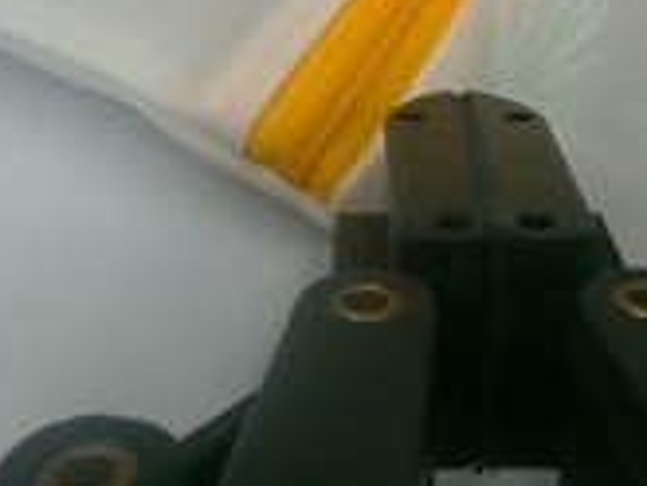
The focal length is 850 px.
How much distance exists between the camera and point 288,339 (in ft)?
0.232

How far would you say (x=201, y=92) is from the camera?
11.5cm

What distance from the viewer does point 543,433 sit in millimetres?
83

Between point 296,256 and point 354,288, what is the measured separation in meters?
0.037

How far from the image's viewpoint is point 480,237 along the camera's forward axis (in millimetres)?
78

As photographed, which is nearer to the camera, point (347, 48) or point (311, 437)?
point (311, 437)

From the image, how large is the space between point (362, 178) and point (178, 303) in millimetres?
29

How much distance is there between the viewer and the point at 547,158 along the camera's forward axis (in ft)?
0.293

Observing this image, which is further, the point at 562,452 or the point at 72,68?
the point at 72,68

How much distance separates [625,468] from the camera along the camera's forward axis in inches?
2.58

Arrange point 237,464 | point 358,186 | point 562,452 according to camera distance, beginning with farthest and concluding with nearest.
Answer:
1. point 358,186
2. point 562,452
3. point 237,464

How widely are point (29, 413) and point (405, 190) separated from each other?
55 millimetres

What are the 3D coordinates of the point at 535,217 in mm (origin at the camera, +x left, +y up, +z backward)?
(-20, 2, -81)

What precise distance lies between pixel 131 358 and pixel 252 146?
30 mm

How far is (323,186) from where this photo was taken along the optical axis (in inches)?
4.37

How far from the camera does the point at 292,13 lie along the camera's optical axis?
119 mm

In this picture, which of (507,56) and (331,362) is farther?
(507,56)

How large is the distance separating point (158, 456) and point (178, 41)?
0.072m

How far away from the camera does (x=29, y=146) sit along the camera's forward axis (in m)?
0.125

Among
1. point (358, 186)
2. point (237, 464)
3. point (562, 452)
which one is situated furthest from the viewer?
point (358, 186)

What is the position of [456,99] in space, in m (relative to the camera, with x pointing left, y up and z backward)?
(-0.017, 0.019, -0.108)

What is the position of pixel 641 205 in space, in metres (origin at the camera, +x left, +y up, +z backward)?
(-0.038, 0.004, -0.099)
